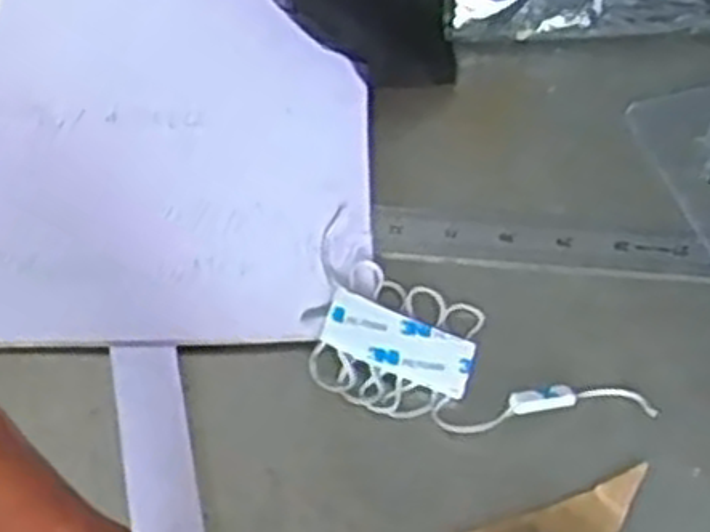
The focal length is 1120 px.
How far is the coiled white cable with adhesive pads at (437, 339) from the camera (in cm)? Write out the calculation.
Endpoints: (329, 221), (654, 418)
Real span ≈ 15.9 cm
Span in the image = √((654 - 329)² + (418 - 221)²) = 380 px
Distance = focal length · real span / span in the image = 1120 · 15.9 / 380 = 46.9 cm
